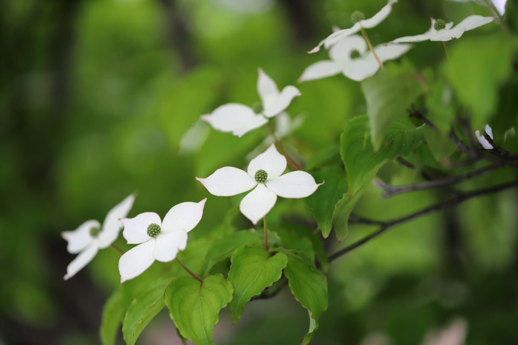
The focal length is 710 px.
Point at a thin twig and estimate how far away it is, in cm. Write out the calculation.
Location: (433, 183)
Endpoints: (382, 194), (501, 166)
Span in pixels = √((501 - 382)² + (194 - 166)²) = 122 px
Physical span ≈ 8.5 cm
Depth = focal length · physical span / span in pixels = 710 · 8.5 / 122 = 49.5 cm
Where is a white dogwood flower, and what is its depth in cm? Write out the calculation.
Location: (260, 183)
Endpoints: (198, 180), (319, 184)
Span in pixels = √((319 - 198)² + (184 - 180)²) = 121 px
Physical span ≈ 7.4 cm
Depth = focal length · physical span / span in pixels = 710 · 7.4 / 121 = 43.4 cm
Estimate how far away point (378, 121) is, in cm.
39.1
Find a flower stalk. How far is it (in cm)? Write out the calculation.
Location: (372, 48)
Endpoints: (361, 28), (383, 69)
Span in pixels = √((383 - 361)² + (69 - 28)²) = 47 px
Physical span ≈ 3.1 cm
Depth = focal length · physical span / span in pixels = 710 · 3.1 / 47 = 46.8 cm
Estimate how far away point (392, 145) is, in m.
0.43
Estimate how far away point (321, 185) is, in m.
0.46
